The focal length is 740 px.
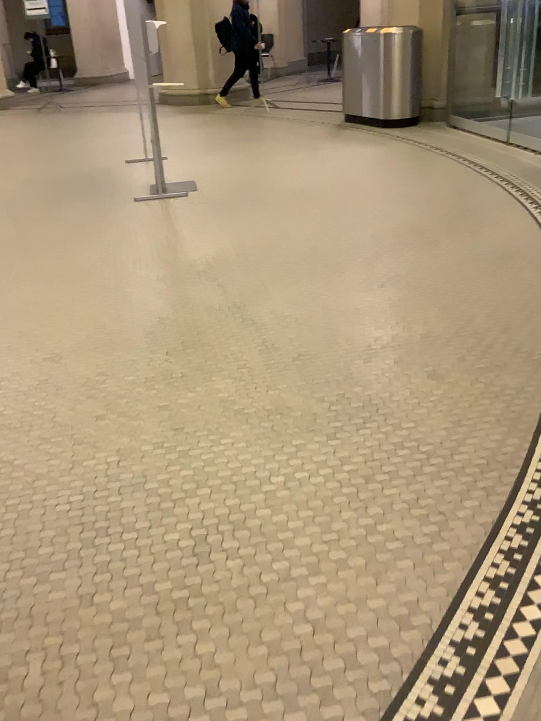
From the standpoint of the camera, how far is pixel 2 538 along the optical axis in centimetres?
214

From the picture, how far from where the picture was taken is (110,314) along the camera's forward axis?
379cm

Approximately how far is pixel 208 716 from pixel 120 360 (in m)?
1.95

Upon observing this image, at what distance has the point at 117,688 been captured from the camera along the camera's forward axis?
5.33ft

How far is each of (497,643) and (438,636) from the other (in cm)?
13

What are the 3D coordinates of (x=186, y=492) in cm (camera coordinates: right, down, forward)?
(-26, 42, 231)

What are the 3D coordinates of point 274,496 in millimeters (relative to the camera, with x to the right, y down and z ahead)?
(12, 419, 2277)

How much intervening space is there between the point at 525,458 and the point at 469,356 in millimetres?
768

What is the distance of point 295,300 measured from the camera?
3794mm

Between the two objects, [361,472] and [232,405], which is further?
[232,405]

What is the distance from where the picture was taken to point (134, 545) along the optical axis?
209 cm

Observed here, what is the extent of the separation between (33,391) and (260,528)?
4.43 ft

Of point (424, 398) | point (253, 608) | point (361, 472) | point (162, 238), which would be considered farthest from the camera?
point (162, 238)

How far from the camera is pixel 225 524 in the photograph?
7.08ft

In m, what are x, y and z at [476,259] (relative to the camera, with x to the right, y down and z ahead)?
(1.15, -0.57, 4.20)

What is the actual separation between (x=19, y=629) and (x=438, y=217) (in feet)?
13.0

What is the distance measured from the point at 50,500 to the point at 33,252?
2.96 meters

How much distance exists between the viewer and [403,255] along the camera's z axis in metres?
4.35

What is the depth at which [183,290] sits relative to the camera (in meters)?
4.05

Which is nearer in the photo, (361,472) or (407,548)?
(407,548)

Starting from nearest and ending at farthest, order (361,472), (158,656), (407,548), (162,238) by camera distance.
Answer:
(158,656), (407,548), (361,472), (162,238)

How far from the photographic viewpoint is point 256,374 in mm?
3056

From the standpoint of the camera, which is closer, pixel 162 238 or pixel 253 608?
pixel 253 608
